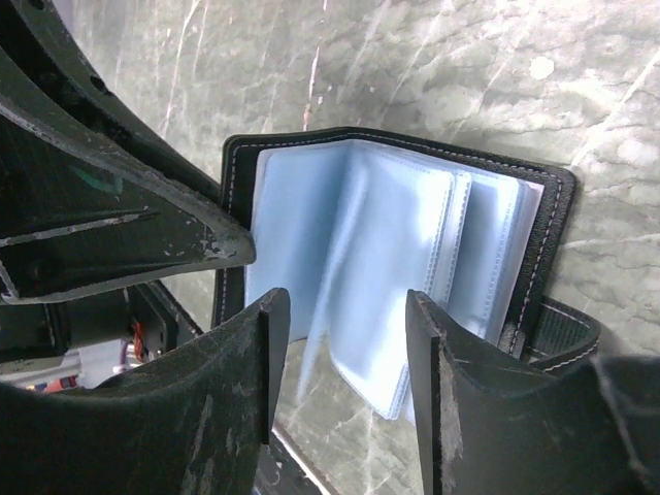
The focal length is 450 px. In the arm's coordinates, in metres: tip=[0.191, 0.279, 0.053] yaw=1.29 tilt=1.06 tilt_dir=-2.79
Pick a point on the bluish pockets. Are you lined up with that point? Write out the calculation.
Bluish pockets: at (372, 228)
Going straight down, the gripper lands at: (396, 291)
Error right in the picture ≈ -0.012 m
Error up in the picture ≈ 0.023 m
Picture right, in the arm's axes = (cos(yaw), sin(yaw)) = (cos(1.29), sin(1.29)) = (0.277, 0.961)
Picture up, in the arm's axes = (-sin(yaw), cos(yaw)) = (-0.961, 0.277)
Move = error right × picture right + error up × picture up = -0.012 × (0.277, 0.961) + 0.023 × (-0.961, 0.277) = (-0.025, -0.005) m
Target = tip + move = (0.191, 0.279) + (-0.025, -0.005) = (0.166, 0.274) m
Distance to move = √((-0.025)² + (-0.005)²) = 0.025 m
Lined up (within 0.02 m)? 0.025 ≥ 0.02, so no
